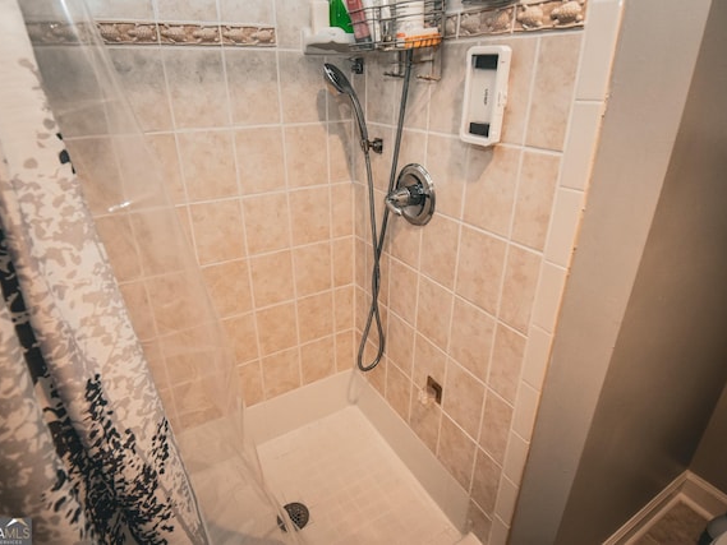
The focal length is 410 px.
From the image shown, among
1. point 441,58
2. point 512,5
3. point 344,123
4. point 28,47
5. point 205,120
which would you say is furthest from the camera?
point 344,123

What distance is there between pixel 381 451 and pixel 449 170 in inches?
46.5

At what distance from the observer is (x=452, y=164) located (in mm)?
1032

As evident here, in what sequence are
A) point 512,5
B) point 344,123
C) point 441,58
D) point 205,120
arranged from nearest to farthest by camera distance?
1. point 512,5
2. point 441,58
3. point 205,120
4. point 344,123

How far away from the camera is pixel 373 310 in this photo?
1523mm

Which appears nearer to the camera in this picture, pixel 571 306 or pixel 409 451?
pixel 571 306

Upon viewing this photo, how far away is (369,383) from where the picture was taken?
1.75 m

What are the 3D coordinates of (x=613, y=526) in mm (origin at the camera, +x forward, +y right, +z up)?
(1253, 764, -776)

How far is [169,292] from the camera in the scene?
29.5 inches

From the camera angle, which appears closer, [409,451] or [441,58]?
[441,58]

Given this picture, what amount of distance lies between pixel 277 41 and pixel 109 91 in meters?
0.71

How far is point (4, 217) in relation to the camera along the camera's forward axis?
0.42 m

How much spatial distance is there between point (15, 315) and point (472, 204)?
885 millimetres

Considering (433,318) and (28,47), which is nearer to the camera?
(28,47)

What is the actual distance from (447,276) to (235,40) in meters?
0.89

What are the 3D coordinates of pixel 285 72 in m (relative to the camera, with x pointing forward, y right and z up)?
(1.23, -0.24, 0.61)

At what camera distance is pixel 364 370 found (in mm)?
1686

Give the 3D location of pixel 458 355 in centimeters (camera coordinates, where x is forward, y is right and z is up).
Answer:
(117, 27, -24)

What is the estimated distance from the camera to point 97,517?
0.63 metres

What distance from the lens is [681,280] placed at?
34.0 inches

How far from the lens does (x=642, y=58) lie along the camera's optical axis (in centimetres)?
62

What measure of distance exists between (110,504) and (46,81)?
2.10ft

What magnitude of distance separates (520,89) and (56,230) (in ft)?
2.66
